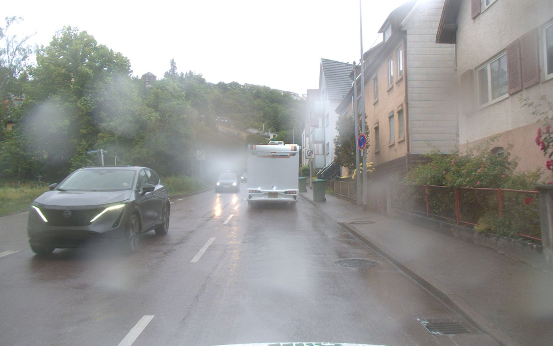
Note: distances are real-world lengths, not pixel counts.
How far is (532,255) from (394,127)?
16.7m

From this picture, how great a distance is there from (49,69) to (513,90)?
36.2 meters

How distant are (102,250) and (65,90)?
125ft

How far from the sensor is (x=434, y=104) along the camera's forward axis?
20.7 metres

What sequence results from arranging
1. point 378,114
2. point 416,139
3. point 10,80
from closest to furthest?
point 416,139
point 378,114
point 10,80

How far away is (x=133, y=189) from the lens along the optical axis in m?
8.73

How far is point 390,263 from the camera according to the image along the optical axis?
305 inches

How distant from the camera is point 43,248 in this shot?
27.0 feet

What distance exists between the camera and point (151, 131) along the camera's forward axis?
30.1 meters

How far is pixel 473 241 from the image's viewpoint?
29.3 feet

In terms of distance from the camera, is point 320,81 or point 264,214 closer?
point 264,214

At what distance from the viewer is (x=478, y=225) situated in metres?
8.84

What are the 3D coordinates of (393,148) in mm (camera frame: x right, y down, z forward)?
(5691, -1035, 23434)

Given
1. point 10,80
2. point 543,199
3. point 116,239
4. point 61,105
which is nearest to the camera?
point 543,199

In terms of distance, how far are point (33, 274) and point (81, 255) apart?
1.28 meters

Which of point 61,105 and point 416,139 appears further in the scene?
point 61,105

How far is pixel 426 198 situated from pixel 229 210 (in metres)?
8.80

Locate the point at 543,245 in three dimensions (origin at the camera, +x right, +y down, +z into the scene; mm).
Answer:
(3802, 1044, 6740)

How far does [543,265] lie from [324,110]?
43.3m

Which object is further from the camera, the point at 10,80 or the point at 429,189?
the point at 10,80

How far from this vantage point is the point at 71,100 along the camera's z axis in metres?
37.7

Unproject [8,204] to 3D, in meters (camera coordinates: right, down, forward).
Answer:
(-15.43, 1.87, 26.29)

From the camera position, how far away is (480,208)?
29.9ft
